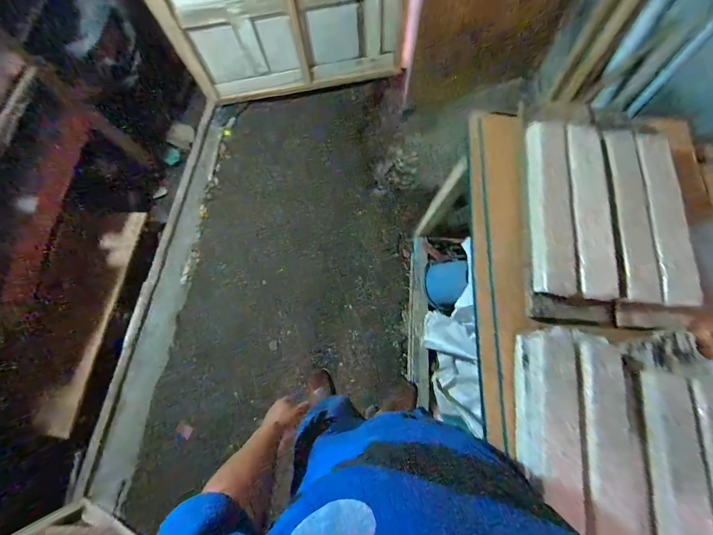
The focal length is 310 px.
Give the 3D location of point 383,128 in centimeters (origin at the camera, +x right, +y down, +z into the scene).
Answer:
(16.0, -83.8, 184.2)

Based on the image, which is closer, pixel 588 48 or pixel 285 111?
pixel 588 48

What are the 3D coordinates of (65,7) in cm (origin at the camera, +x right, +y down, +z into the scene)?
(-108.0, -96.4, 113.5)

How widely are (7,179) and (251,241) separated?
0.89 m

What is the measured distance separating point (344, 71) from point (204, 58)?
0.71m

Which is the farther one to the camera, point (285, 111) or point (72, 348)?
point (285, 111)

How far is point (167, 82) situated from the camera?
1556 millimetres

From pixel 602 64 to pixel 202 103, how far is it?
1872 millimetres

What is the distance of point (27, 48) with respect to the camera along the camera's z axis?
1.06 meters

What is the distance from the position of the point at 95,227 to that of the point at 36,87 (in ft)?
1.78

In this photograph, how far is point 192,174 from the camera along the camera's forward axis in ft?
5.62

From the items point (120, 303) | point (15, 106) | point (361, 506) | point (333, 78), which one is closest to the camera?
point (361, 506)

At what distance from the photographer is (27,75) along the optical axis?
3.518 feet

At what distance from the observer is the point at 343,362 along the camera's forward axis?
1.38 meters

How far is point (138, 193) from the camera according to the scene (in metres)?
1.54

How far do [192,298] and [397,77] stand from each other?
1.67 m

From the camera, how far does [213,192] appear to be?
1.70 m

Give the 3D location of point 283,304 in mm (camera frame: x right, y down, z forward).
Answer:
(-351, 178, 1471)

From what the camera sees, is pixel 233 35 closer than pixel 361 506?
No

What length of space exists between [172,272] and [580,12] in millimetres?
2108

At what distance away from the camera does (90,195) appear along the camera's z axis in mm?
1347

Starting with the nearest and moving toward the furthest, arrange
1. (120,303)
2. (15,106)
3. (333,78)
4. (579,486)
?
(579,486) → (15,106) → (120,303) → (333,78)

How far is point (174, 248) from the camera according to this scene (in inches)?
63.47
